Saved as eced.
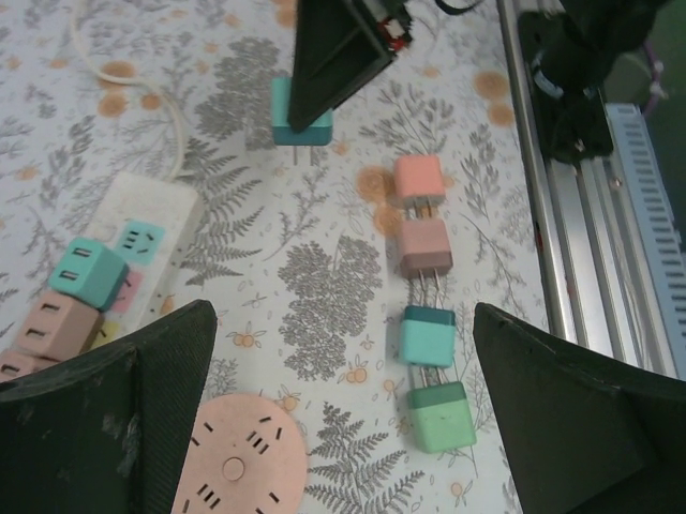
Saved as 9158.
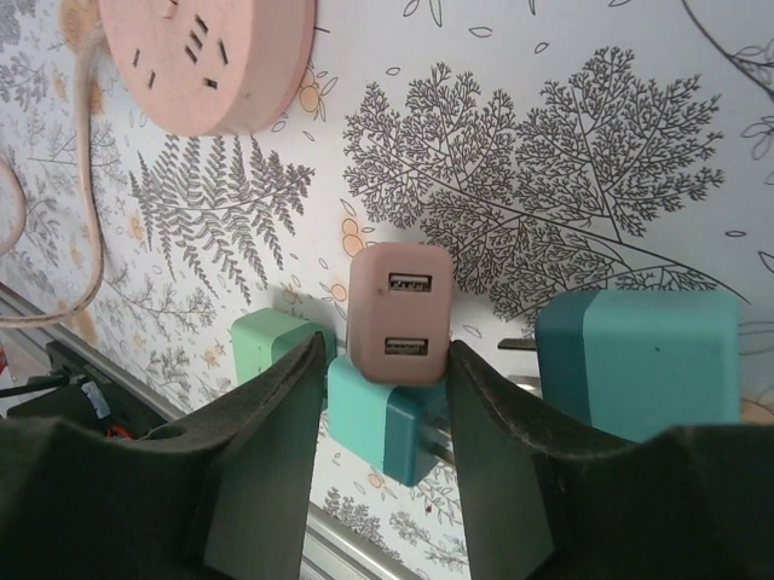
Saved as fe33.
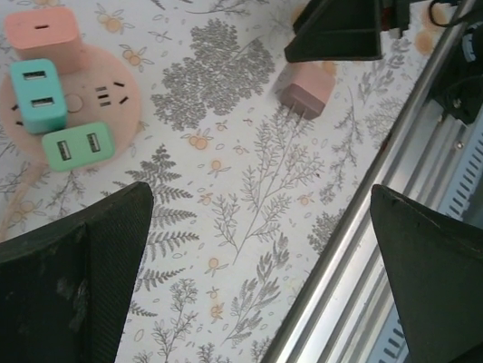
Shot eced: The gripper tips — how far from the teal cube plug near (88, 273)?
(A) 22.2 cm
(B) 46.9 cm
(A) 22.2 cm
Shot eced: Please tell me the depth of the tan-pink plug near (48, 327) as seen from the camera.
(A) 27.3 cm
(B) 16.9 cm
(A) 27.3 cm
